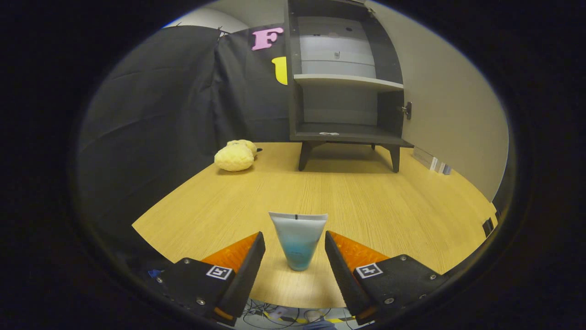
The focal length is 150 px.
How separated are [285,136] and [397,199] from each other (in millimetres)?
712

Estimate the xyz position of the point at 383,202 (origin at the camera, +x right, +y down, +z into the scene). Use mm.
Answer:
(205, 84, 302)

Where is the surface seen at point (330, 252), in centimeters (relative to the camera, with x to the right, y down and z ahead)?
(3.2, 8.6, 11.6)

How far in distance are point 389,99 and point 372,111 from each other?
0.140 m

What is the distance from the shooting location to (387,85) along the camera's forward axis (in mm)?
293

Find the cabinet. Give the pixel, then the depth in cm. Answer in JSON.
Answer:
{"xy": [346, 82], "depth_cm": 34.0}

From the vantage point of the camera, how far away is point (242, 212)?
288mm

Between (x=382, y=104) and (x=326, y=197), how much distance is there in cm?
48.7

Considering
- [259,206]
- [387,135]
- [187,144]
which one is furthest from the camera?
[187,144]

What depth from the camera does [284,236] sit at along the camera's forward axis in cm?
12.6

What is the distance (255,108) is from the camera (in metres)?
0.820

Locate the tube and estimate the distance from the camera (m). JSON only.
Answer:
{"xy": [298, 239], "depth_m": 0.124}

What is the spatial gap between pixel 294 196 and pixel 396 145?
13.32 inches

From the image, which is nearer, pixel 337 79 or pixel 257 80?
pixel 337 79

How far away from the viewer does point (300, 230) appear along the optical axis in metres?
0.120

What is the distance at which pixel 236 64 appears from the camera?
2.305 feet

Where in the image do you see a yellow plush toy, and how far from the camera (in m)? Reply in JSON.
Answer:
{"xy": [235, 156], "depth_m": 0.431}

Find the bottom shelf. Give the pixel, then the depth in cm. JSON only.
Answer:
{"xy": [353, 133], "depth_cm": 41.5}

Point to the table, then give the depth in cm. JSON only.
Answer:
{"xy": [366, 196], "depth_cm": 32.7}

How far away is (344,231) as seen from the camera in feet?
0.779

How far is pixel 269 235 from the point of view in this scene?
0.774 feet

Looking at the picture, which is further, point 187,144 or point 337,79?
point 187,144
